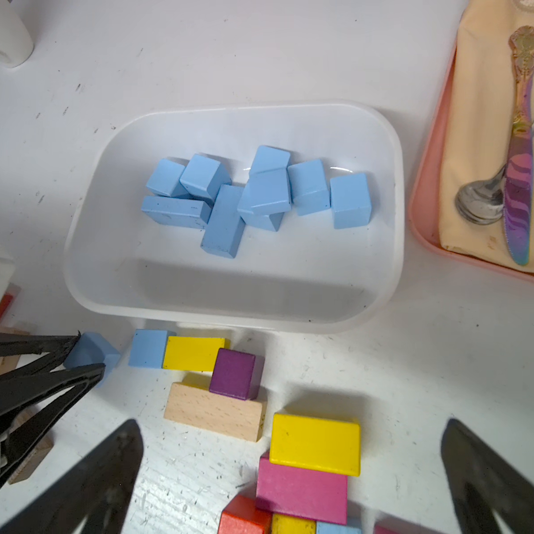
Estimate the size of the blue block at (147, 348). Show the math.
Actual span ≈ 3.0 cm
Endpoints: (131, 345), (165, 352)
Span in the image = √((165 − 131)² + (352 − 345)²) = 35 px
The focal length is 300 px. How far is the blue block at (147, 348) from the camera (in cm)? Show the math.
Depth = focal length × actual span ÷ span in the image = 300 × 3.0 ÷ 35 = 25.7 cm
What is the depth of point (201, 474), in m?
0.224
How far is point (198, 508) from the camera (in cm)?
21.8
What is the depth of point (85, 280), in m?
0.229
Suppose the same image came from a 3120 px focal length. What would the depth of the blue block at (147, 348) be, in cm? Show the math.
Depth = focal length × actual span ÷ span in the image = 3120 × 3.0 ÷ 35 = 267.4 cm
